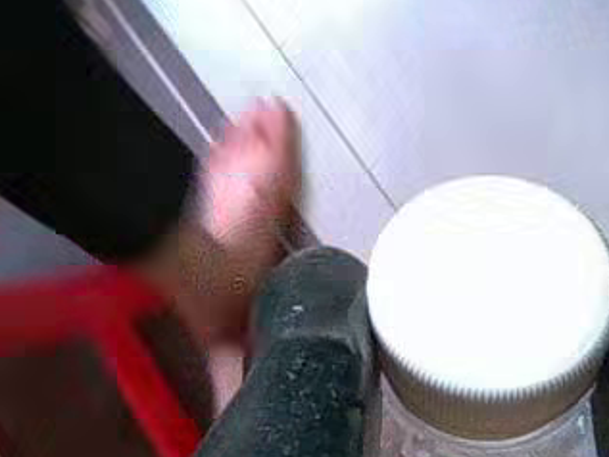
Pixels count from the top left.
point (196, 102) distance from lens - 33.2 inches
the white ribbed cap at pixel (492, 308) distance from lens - 3.2 inches
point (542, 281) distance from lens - 3.2 inches
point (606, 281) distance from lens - 3.1 inches
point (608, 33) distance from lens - 26.8 inches
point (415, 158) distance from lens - 29.4 inches
